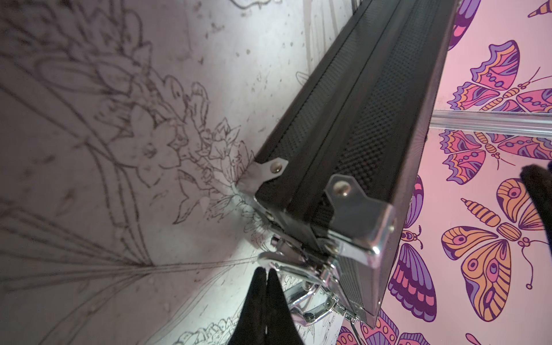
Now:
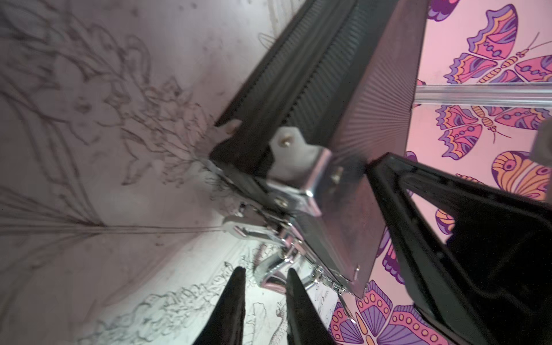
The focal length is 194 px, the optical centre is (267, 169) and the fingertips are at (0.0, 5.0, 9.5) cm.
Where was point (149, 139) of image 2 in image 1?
[200, 178]
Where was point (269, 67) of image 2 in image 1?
[306, 105]
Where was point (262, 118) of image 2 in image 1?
[309, 160]
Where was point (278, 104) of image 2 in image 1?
[325, 147]
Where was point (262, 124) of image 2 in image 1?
[310, 167]
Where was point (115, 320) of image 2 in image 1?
out of view
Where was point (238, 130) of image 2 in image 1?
[284, 170]
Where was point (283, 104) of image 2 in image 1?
[331, 148]
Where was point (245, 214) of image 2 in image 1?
[279, 248]
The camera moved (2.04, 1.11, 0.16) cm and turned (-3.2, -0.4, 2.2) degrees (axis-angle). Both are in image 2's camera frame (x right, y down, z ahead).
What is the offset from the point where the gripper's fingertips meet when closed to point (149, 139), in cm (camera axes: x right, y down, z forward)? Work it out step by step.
Match in image 1: (200, 178)
Lens distortion: small
With the camera's turn undone = (200, 178) rotated by (3.2, 0.4, -2.2) degrees = (202, 170)
Shift in x = 202 - 149 = 53 px
Pixels from centre = 202 - 267 = -65 px
Depth = (focal length * move right - pixels from centre * move ahead) / shift = (194 * 2.04 - (-65) * 0.16) / 53 = (395.76 - (-10.4)) / 53 = 406.16 / 53 = 7.7 cm
Right of the camera = (x - centre x) * depth / focal length = (149 - 267) * 7.7 / 194 = -4.7 cm
Down from the camera = (y - centre y) * depth / focal length = (139 - 169) * 7.7 / 194 = -1.2 cm
From the fingertips = (right, down, depth) - fingertips = (-4.7, -1.2, 7.7) - (0.0, 5.0, 9.5) = (-4.7, -6.2, -1.8) cm
If I closed now, would that point be between the fingertips? no
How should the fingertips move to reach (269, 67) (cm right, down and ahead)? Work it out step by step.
Match in image 1: (306, 105)
Lens distortion: small
With the camera's turn undone = (306, 105) rotated by (3.2, 0.4, -2.2) degrees = (305, 91)
Shift in x = 305 - 269 = 36 px
Pixels from centre = 305 - 267 = 38 px
Depth = (focal length * move right - pixels from centre * move ahead) / shift = (194 * 2.04 - 38 * 0.16) / 36 = (395.76 - 6.08) / 36 = 389.68 / 36 = 10.8 cm
Right of the camera ≈ 0.1 cm
Down from the camera ≈ -5.3 cm
From the fingertips = (right, down, depth) - fingertips = (0.1, -5.3, 10.8) - (0.0, 5.0, 9.5) = (0.1, -10.3, 1.3) cm
If I closed now, would that point be between the fingertips? no
